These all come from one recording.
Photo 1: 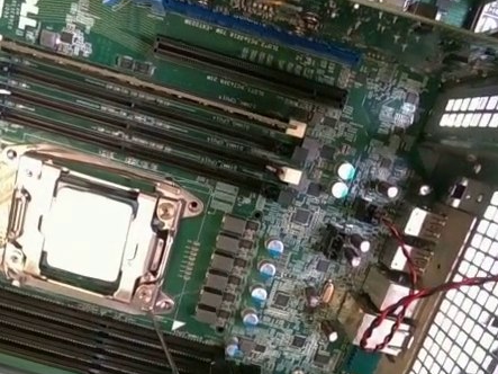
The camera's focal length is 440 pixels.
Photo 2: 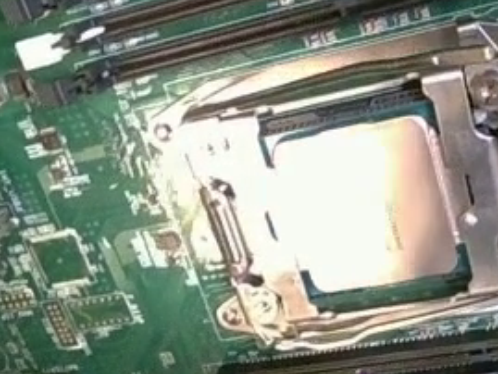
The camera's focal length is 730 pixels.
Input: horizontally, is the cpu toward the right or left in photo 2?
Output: Right
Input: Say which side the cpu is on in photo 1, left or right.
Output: Left
